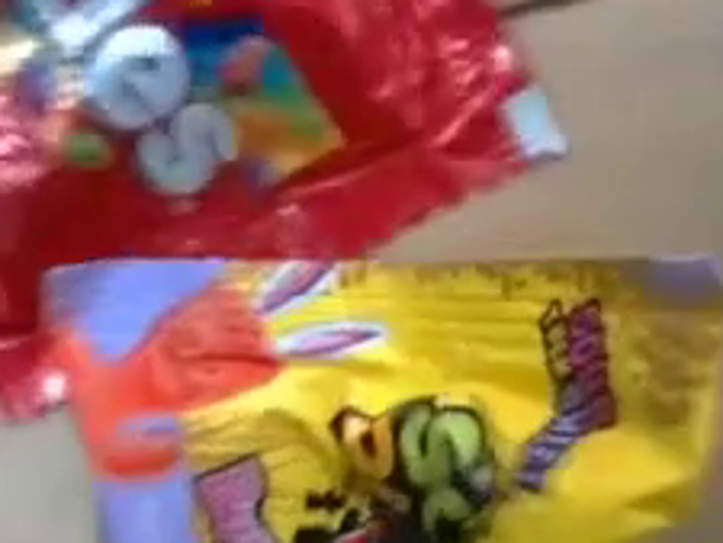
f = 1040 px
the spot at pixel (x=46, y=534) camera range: 12.8 centimeters
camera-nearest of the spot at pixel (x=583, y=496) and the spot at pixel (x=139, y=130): the spot at pixel (x=583, y=496)
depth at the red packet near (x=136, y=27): 10.8 centimeters
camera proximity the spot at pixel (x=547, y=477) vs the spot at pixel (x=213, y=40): the spot at pixel (x=547, y=477)
